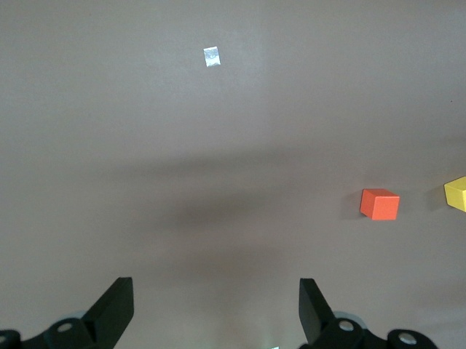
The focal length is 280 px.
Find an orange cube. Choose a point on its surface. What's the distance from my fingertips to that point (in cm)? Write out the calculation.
Where the fingertips would meet: pixel (217, 284), depth: about 16.4 cm
Orange cube: pixel (378, 204), depth: about 53.9 cm
Ahead = object depth - fingertip depth = 53.9 - 16.4 = 37.5 cm
Right of the fingertips: about 28.6 cm
Down from the fingertips: about -1.0 cm
Total distance = sqrt(ahead^2 + right^2 + down^2) = sqrt(37.5^2 + 28.6^2 + (-1.0)^2) = 47.2 cm
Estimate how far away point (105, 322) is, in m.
0.118
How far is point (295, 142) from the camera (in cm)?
53.7
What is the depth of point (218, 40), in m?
0.479
